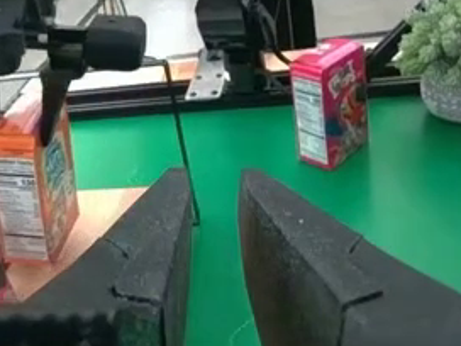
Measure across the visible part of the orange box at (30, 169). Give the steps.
Actual size ≈ 13.7 cm
Edge pixels: (20, 96), (43, 262)
Size in pixels = √((43 - 20)² + (262 - 96)²) = 168 px
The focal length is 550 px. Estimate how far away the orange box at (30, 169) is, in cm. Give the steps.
Distance = focal length · actual size / size in pixels = 550 · 13.7 / 168 = 44.9 cm
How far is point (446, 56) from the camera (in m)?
0.580
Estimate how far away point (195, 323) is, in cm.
44.9
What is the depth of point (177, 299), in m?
0.074
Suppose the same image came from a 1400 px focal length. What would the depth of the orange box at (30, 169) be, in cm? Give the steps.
Distance = focal length · actual size / size in pixels = 1400 · 13.7 / 168 = 114.2 cm
